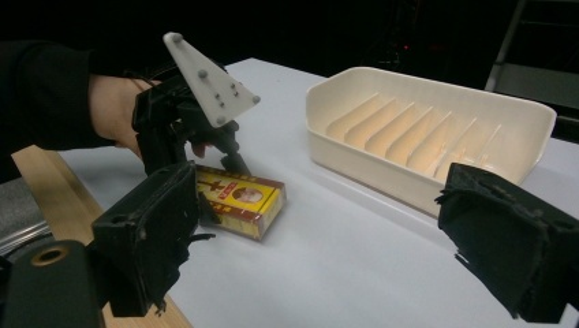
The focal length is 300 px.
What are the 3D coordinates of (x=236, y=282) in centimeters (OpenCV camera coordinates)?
(-4.4, 10.1, 25.4)

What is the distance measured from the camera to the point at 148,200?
7.0 cm

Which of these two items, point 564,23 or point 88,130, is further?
point 564,23

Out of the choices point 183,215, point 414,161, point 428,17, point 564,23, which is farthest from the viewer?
point 428,17

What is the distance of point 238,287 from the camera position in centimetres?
24.9

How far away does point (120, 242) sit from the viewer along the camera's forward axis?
0.062m

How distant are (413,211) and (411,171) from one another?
2.09 inches

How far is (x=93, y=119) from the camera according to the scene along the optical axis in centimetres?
28.2

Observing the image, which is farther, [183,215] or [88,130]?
[88,130]

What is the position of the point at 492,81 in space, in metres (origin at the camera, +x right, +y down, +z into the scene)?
(1.080, -0.441, 1.557)

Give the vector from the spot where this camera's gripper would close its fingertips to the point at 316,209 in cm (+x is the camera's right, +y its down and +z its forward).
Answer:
(2.1, 4.1, 20.9)

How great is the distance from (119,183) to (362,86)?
351mm

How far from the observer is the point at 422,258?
0.267 metres

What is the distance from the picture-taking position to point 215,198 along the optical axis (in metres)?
0.295

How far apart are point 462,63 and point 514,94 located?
34.2 centimetres

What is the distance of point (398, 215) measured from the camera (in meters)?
0.312

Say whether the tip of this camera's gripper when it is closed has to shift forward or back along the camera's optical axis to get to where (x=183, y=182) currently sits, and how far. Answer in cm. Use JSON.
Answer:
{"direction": "back", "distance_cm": 3.0}

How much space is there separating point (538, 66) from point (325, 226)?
70.17 inches

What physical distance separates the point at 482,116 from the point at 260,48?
1343 millimetres

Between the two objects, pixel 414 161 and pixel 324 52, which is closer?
pixel 414 161

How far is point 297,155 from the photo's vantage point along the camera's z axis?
410 mm

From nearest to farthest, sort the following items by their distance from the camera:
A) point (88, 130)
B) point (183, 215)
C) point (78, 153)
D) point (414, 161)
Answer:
1. point (183, 215)
2. point (88, 130)
3. point (414, 161)
4. point (78, 153)

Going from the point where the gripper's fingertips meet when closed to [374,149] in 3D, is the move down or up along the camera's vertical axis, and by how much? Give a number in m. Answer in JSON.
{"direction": "up", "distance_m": 0.025}

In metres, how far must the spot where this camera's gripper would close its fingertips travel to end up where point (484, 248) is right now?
0.057

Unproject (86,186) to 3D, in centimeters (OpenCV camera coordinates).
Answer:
(-25.0, 2.7, 36.5)

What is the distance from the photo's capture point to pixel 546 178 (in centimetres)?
35.6

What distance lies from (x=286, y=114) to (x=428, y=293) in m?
0.354
